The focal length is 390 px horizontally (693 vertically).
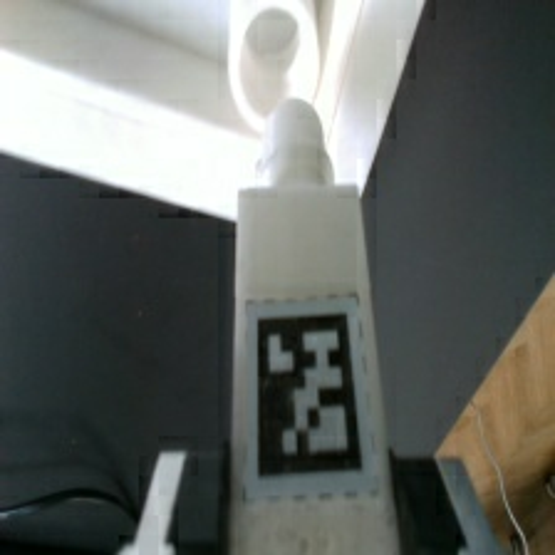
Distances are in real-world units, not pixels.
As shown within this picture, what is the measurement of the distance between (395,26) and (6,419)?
1.007 ft

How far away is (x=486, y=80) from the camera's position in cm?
18.7

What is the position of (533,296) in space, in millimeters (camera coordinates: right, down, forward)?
(165, 8, 256)

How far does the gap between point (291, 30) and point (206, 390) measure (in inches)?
6.80

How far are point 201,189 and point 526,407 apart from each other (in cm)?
188.8

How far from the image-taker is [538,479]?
196.5cm

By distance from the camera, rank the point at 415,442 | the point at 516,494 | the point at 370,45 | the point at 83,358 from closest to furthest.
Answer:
the point at 370,45, the point at 83,358, the point at 415,442, the point at 516,494

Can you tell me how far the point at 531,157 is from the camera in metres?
0.208

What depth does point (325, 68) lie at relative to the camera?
15.7cm

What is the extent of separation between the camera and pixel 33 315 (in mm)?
243

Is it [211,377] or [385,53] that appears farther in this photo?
[211,377]

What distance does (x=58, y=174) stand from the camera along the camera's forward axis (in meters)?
0.199

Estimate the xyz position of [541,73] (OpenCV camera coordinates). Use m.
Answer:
(0.124, -0.054, 0.186)

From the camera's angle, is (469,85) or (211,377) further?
(211,377)

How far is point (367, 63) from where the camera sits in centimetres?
14.9

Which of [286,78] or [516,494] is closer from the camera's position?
[286,78]

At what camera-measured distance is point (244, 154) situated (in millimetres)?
165

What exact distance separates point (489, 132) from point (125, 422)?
0.873ft

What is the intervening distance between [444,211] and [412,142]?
3.8 centimetres

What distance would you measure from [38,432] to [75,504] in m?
0.067

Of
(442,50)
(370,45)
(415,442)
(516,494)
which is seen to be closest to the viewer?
(370,45)

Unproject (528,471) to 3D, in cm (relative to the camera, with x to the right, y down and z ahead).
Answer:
(121.1, 54.8, 191.9)

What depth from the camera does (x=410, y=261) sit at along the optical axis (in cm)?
23.7
